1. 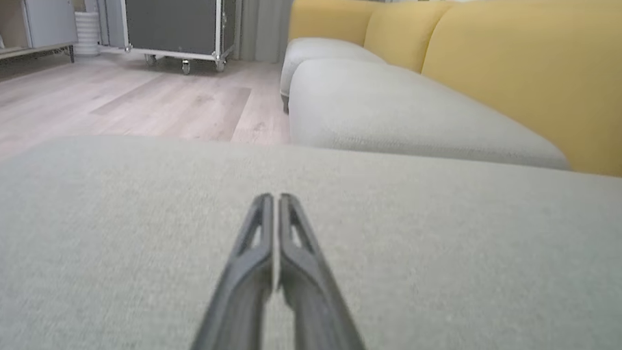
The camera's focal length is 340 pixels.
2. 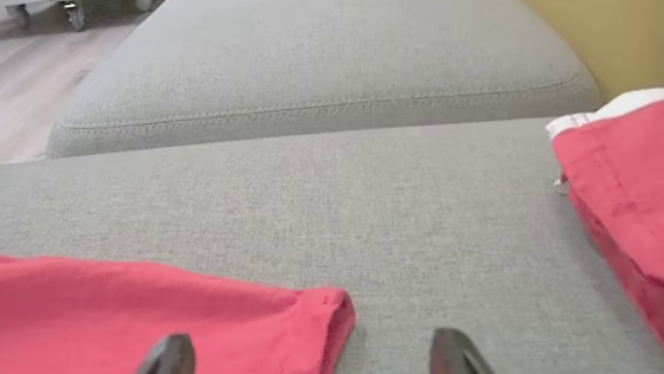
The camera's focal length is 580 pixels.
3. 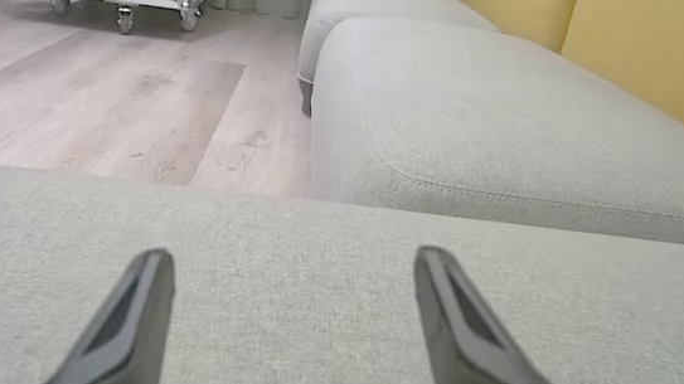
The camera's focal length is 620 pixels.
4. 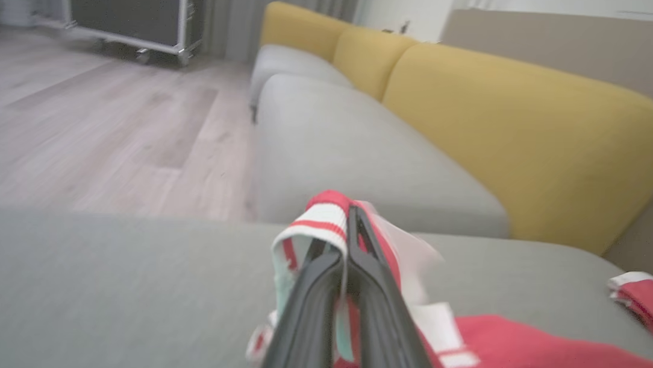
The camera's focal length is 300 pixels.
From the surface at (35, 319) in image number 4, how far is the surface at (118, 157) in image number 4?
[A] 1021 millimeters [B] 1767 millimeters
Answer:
A
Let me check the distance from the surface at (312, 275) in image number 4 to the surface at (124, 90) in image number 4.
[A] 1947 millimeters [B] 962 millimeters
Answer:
A
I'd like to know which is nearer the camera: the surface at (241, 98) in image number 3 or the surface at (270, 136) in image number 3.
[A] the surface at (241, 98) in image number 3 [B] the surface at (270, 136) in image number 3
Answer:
B
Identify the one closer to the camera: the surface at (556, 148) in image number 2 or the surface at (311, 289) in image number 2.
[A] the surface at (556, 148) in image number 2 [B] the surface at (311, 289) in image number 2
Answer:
B
